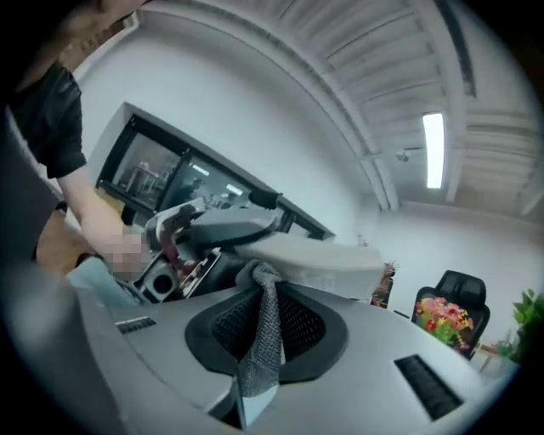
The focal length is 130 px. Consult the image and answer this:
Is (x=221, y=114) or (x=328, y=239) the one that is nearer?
(x=221, y=114)

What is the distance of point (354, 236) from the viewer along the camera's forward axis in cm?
289.4

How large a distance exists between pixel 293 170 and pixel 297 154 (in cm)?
27.9

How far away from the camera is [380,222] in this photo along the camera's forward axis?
2658 millimetres

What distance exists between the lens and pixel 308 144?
1.94m

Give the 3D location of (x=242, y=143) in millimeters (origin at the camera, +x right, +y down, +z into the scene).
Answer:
(-375, -982, 1503)

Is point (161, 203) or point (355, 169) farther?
point (355, 169)

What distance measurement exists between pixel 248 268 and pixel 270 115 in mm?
2115

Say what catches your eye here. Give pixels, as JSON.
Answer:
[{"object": "cloth", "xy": [262, 336]}]

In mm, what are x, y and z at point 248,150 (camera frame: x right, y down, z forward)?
(-302, -895, 1557)

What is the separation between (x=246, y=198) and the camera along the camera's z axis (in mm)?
1894

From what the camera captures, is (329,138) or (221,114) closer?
(221,114)

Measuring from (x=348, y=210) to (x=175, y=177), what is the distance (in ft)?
11.07

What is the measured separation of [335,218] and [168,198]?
9.763ft

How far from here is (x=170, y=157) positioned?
134.4 cm

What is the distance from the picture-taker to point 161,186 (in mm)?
1362

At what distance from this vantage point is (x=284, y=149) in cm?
177.4

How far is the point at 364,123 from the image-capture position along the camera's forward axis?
1225 mm
